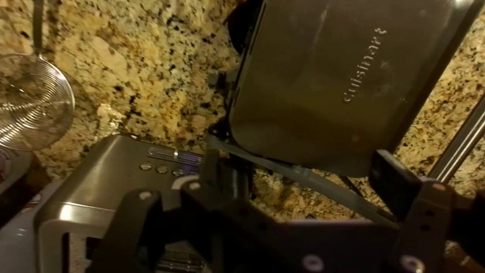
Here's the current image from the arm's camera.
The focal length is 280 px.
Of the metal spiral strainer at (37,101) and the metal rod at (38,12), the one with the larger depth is the metal spiral strainer.
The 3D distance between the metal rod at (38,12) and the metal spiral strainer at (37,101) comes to 6 in.
